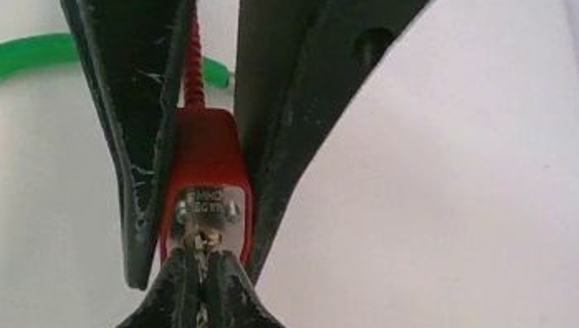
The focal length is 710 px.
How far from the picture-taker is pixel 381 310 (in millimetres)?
387

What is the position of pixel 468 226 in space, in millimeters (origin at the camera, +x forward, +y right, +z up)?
(488, 117, -41)

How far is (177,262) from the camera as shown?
0.132 meters

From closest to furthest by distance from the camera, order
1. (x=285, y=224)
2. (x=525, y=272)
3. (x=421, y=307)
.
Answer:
(x=285, y=224), (x=421, y=307), (x=525, y=272)

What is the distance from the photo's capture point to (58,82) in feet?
0.901

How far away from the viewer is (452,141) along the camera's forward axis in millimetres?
511

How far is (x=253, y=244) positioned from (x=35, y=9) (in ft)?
0.550

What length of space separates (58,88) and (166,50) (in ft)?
0.544

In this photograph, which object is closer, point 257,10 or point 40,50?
point 257,10

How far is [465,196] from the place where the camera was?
1.639 ft

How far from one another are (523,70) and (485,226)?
20.6 centimetres

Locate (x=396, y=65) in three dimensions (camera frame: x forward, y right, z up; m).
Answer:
(0.487, 0.069, 0.065)

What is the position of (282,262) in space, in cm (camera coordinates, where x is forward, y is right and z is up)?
(34.1, -0.4, -4.7)

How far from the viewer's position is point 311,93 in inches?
5.38

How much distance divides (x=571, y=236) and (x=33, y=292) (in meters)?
0.493

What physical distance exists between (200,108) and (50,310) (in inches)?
4.57

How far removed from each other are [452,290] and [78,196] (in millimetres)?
264

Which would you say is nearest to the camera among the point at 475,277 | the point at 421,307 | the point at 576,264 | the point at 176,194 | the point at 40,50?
the point at 176,194

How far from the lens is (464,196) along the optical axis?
497 millimetres

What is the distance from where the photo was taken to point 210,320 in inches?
4.08

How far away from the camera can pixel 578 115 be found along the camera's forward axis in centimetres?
72.8

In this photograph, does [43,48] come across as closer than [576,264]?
Yes

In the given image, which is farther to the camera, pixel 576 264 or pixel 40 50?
pixel 576 264
